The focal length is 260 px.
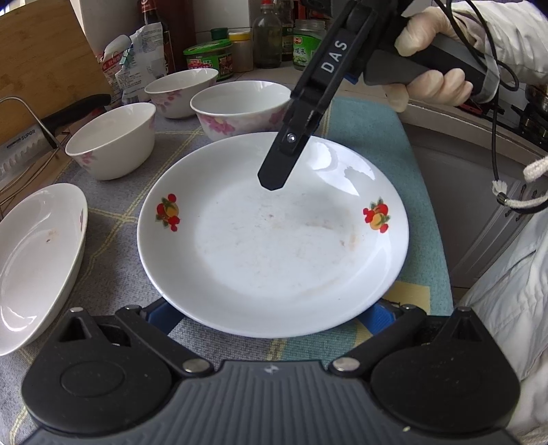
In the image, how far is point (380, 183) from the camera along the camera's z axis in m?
0.183

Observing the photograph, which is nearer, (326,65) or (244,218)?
(326,65)

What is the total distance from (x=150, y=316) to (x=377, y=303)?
103mm

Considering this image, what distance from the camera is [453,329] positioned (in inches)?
2.70

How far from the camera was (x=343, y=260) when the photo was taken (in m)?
0.169

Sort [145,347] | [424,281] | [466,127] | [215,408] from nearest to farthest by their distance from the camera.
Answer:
[215,408] < [145,347] < [424,281] < [466,127]

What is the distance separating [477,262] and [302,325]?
41.16 inches

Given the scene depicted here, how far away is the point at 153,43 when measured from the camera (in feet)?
1.156

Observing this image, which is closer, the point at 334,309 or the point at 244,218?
the point at 334,309

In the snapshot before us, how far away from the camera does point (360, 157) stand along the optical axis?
0.199 meters

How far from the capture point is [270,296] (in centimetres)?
15.3

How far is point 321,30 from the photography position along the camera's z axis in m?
0.428

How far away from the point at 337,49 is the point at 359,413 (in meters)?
0.143

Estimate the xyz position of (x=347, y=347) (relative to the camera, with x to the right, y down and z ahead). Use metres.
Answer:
(0.045, 0.070, 0.135)

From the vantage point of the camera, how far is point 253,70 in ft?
1.670

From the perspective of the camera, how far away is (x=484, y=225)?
64.4 centimetres

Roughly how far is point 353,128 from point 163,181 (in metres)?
0.246

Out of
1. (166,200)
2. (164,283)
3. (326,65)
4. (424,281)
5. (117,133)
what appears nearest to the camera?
(326,65)

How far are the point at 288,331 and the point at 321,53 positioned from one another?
134 mm

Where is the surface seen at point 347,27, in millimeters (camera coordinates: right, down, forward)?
(39, -104, 97)

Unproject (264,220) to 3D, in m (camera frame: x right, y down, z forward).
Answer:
(-0.005, -0.007, 0.193)

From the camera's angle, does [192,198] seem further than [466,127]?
No

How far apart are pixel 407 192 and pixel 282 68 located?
18.24 inches
